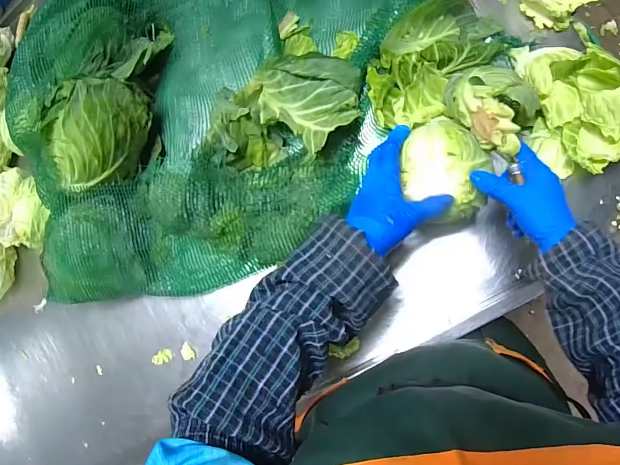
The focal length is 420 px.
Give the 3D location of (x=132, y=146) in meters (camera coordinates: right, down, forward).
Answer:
(-0.271, -0.131, 0.571)

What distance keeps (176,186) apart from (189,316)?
0.642 feet

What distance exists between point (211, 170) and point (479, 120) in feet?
1.07

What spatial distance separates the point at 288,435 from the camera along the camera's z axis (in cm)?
33.3

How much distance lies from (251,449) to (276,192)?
32.1cm

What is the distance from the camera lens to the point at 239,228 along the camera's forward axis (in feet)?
1.78

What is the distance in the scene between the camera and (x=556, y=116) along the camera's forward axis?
0.50 meters

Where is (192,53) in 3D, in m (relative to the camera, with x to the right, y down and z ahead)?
(-0.204, -0.282, 0.604)

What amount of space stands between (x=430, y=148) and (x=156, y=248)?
0.38 m

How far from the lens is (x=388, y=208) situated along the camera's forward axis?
0.41 metres

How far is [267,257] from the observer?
0.54 metres

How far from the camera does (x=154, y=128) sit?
2.083 ft

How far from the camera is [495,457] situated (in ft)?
0.60

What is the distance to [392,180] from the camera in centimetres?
42.1

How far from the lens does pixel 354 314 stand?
0.38 metres

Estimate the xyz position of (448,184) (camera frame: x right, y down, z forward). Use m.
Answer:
(0.146, -0.053, 0.430)

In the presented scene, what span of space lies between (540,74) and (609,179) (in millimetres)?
195
